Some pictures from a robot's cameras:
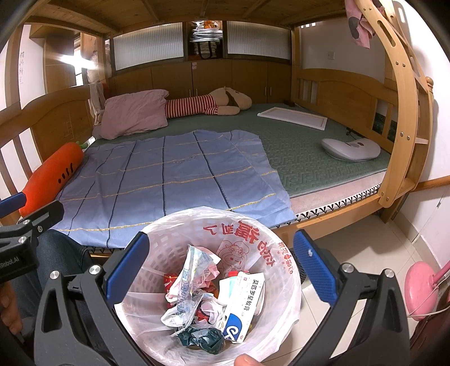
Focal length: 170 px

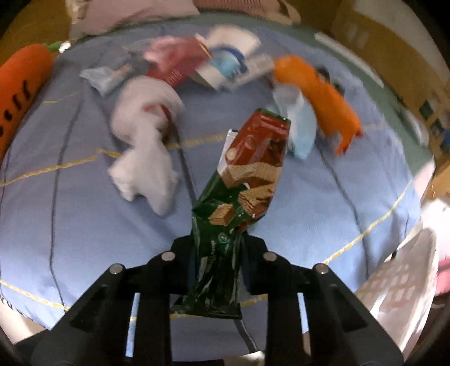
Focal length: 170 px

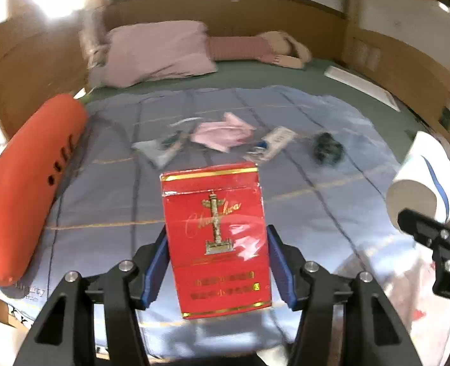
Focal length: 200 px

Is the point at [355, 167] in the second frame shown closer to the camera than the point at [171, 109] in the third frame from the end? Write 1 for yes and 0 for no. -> 1
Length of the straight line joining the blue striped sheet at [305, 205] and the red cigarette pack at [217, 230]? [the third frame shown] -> ~0.251 m.
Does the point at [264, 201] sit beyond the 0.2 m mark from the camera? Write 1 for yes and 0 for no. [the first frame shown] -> 1
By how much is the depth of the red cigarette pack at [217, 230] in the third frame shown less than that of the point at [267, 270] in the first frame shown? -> 0.185 m.
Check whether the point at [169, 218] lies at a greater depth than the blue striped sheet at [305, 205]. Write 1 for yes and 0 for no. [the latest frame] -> 0
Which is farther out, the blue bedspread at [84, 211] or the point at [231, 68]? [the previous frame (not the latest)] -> The point at [231, 68].
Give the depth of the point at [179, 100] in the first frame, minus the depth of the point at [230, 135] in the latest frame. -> 0.843 m.
